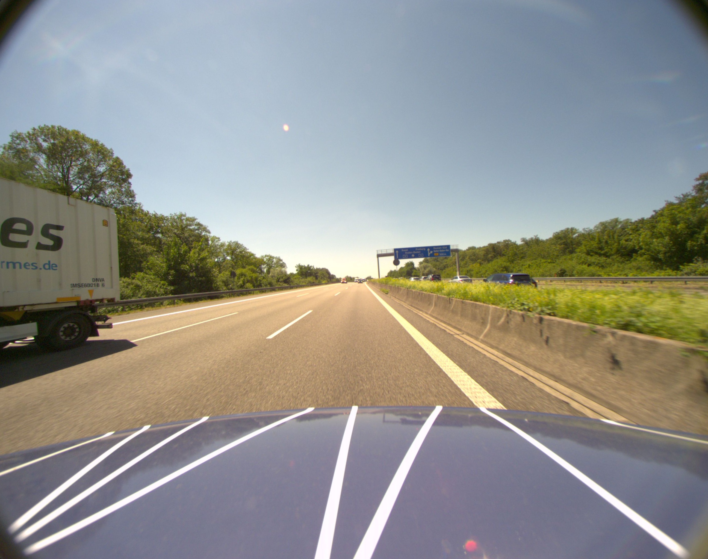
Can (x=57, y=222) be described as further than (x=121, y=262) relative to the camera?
No

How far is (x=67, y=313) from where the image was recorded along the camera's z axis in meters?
6.56

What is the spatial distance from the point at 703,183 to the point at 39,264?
83243mm

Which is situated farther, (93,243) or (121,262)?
(121,262)

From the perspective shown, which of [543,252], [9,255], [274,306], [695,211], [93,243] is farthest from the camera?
[543,252]

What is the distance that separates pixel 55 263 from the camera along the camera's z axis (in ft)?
19.2

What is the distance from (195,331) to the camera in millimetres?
8615

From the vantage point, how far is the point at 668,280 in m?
17.8

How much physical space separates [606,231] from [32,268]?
5494 cm

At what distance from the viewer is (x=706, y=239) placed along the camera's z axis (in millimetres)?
19676

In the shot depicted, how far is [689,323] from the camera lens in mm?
3036

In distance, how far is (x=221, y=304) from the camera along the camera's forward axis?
1946cm

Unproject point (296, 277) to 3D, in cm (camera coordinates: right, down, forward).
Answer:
(-1710, -146, 7236)

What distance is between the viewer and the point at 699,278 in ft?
53.0

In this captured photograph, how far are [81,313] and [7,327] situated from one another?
144cm

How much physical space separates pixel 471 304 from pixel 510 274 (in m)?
42.1

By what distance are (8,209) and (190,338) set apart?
14.9ft

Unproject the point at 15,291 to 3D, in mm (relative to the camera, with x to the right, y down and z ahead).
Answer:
(-7067, 192, 5169)

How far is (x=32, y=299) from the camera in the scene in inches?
214

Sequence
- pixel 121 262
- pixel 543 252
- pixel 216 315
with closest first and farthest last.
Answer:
pixel 121 262 → pixel 216 315 → pixel 543 252

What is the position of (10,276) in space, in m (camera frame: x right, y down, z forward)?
(-7.10, -0.12, 5.12)

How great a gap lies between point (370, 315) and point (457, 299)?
13.6 ft
